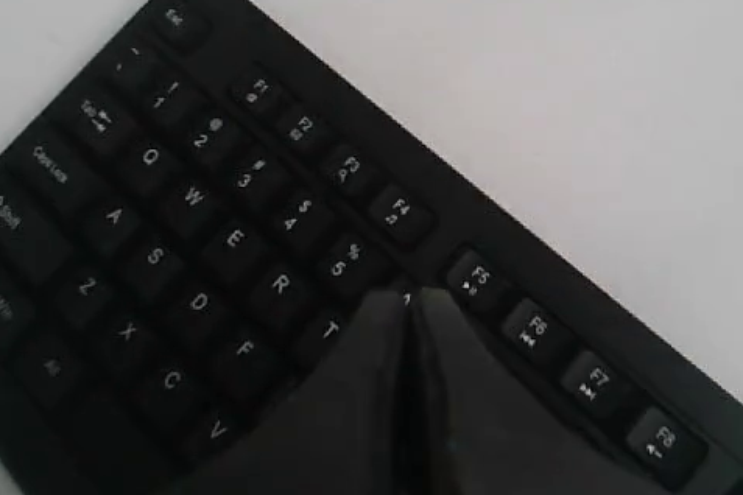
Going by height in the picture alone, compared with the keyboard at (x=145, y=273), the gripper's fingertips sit lower.
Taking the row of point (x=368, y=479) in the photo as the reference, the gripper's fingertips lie above it.
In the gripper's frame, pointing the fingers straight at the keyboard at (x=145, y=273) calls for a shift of 0.071 meters to the left and 0.029 meters down.
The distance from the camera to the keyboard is 0.217 meters.
